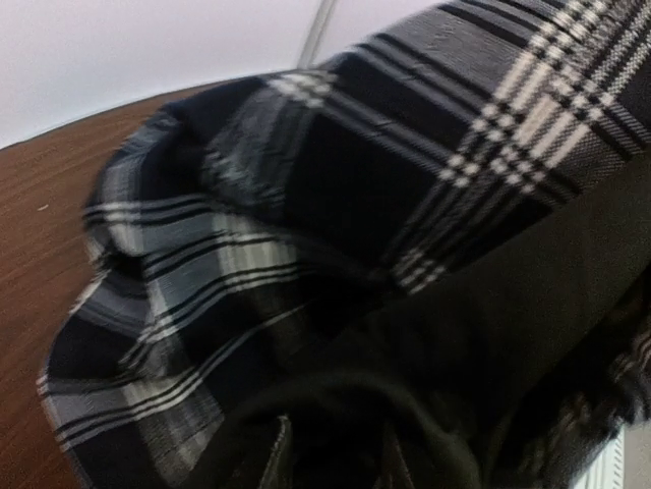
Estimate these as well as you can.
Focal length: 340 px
Prompt: Depth to point (66, 168), please. [inches] Leave out the unit.
Response: 10.9

Prompt: Which is at a greater distance from the camera, point (198, 51) or point (118, 125)?
Response: point (198, 51)

Prompt: What's the z-distance of point (224, 48) from the camera? [inches] Leave out the unit.
Response: 20.1

Prompt: Is point (216, 55) further away from the camera than point (89, 54)? (yes/no)
Response: yes

Prompt: Tell me the distance from the camera to point (188, 19). [inches] Leave out the unit.
Response: 15.9

Prompt: Point (224, 48) from point (188, 19), distance? [inches] Leave out the unit.
Response: 4.3

